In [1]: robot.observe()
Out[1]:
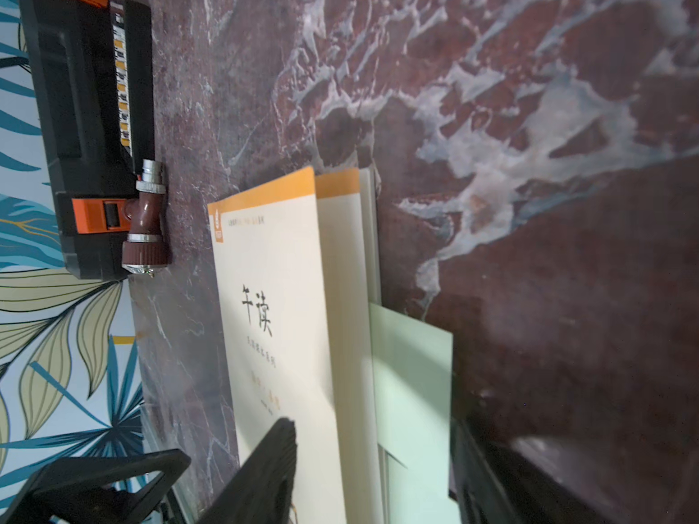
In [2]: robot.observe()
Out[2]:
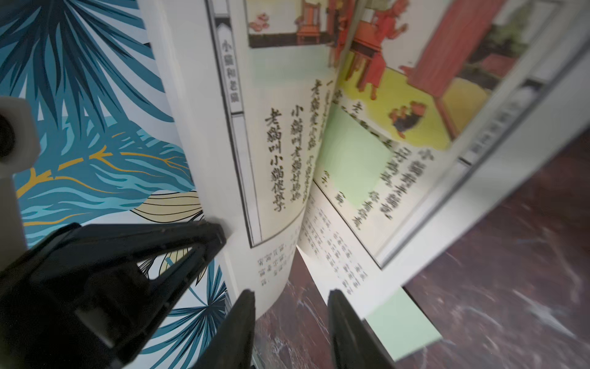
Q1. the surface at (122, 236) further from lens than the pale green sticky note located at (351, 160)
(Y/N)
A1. N

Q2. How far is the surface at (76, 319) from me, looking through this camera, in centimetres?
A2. 9.6 centimetres

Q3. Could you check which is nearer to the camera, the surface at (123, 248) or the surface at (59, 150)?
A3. the surface at (123, 248)

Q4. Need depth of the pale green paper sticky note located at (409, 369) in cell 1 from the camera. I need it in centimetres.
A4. 10.5 centimetres

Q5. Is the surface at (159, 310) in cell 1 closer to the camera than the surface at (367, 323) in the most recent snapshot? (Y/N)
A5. N

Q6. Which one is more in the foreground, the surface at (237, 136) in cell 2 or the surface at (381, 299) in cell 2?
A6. the surface at (237, 136) in cell 2

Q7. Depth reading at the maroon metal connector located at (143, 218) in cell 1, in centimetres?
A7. 31.5 centimetres

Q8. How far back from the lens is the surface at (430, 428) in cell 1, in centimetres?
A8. 10.2 centimetres

